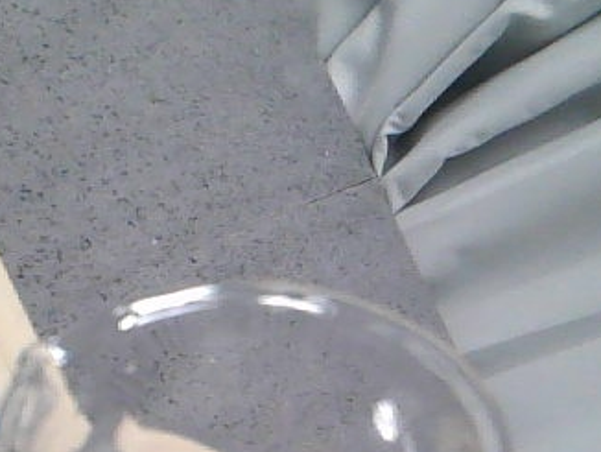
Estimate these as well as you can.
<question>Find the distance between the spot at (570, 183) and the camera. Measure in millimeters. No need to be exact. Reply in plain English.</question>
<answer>Roughly 542 millimetres.</answer>
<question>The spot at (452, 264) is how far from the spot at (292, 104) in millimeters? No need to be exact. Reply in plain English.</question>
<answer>I get 151 millimetres.</answer>
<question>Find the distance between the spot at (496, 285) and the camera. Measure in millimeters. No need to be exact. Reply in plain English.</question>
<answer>601 millimetres, roughly.</answer>
